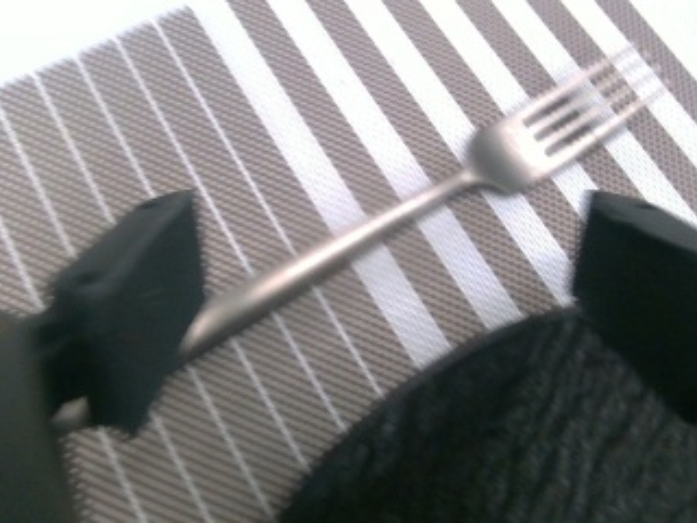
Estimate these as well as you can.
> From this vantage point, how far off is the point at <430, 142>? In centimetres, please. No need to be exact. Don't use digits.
Fourteen centimetres
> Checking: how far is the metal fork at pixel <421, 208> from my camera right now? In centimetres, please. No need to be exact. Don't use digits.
Thirteen centimetres
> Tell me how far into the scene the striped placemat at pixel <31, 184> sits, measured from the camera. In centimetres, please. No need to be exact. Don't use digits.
Thirteen centimetres
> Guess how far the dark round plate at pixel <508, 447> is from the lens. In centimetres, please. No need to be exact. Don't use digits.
Ten centimetres
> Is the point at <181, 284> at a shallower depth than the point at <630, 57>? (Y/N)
Y
